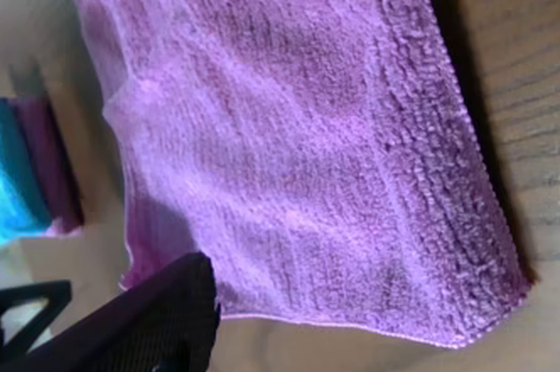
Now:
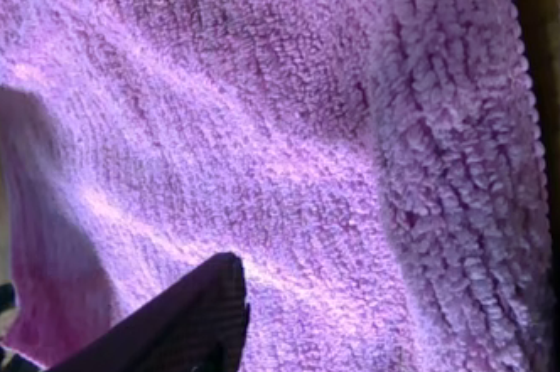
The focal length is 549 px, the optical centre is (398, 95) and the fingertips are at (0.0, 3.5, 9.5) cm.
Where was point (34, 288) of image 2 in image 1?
[143, 254]
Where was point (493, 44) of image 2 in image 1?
[425, 48]
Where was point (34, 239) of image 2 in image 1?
[143, 218]
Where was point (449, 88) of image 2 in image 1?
[401, 72]
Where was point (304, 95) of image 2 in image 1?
[332, 89]
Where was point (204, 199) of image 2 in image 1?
[269, 169]
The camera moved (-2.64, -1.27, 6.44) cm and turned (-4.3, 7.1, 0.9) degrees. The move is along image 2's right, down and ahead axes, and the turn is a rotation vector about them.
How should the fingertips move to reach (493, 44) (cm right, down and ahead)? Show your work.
In image 1: (425, 48)
Lens distortion: small
Corrected for the turn = (425, 48) rotated by (4.3, -7.1, -0.9) degrees = (356, 6)
Shift in x = 356 - 493 = -137 px
Pixels from centre = 356 - 398 = -42 px
Depth = (focal length * move right - pixels from centre * move ahead) / shift = (549 * (-2.64) - (-42) * 6.44) / (-137) = (-1449.36 - (-270.48)) / (-137) = -1178.88 / (-137) = 8.6 cm
Right of the camera = (x - centre x) * depth / focal length = (493 - 398) * 8.6 / 549 = 1.5 cm
Down from the camera = (y - centre y) * depth / focal length = (44 - 95) * 8.6 / 549 = -0.8 cm
Offset = (right, down, depth) - fingertips = (1.5, -0.8, 8.6) - (0.0, 3.5, 9.5) = (1.5, -4.3, -0.9) cm
If I closed now, would that point be between the fingertips? no
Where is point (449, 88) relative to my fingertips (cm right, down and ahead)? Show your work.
In image 1: (401, 72)
Lens distortion: small
Corrected for the turn = (401, 72) rotated by (4.3, -7.1, -0.9) degrees = (332, 31)
Shift in x = 332 - 449 = -117 px
Pixels from centre = 332 - 398 = -66 px
Depth = (focal length * move right - pixels from centre * move ahead) / shift = (549 * (-2.64) - (-66) * 6.44) / (-117) = (-1449.36 - (-425.04)) / (-117) = -1024.32 / (-117) = 8.8 cm
Right of the camera = (x - centre x) * depth / focal length = (449 - 398) * 8.8 / 549 = 0.8 cm
Down from the camera = (y - centre y) * depth / focal length = (88 - 95) * 8.8 / 549 = -0.1 cm
Offset = (right, down, depth) - fingertips = (0.8, -0.1, 8.8) - (0.0, 3.5, 9.5) = (0.8, -3.6, -0.7) cm
If I closed now, would that point be between the fingertips? no
